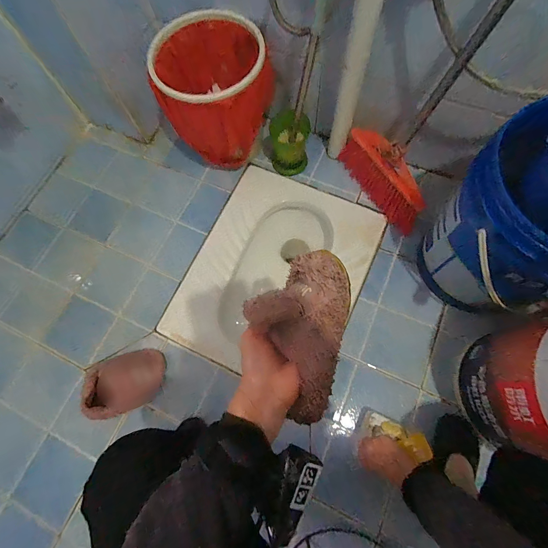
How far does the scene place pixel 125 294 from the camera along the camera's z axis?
799mm

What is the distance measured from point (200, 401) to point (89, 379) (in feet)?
0.845

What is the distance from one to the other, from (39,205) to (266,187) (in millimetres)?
683

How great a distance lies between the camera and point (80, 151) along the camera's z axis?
951mm

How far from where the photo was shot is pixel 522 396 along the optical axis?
465mm

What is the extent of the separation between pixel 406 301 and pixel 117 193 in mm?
883

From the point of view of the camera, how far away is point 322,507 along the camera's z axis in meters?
0.624

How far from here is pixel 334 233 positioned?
0.846 m

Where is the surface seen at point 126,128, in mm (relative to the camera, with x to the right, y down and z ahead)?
(-480, -474, 977)

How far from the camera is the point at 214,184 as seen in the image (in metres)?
0.891

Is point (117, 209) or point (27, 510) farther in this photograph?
point (117, 209)

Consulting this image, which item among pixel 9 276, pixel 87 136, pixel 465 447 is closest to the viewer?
pixel 465 447

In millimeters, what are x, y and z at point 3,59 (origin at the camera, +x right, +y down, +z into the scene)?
(-657, -520, 730)

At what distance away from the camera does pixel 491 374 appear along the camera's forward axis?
1.814 ft

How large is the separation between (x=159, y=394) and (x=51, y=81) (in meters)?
0.907

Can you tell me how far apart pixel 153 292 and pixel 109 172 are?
0.440 m

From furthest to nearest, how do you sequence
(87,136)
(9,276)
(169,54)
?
1. (87,136)
2. (9,276)
3. (169,54)

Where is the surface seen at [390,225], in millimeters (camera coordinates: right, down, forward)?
(313, -132, 810)

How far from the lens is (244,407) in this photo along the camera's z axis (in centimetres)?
28.4

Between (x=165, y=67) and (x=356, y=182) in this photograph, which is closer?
(x=165, y=67)

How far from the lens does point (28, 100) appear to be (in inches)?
31.63

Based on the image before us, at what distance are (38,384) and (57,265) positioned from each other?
12.40 inches
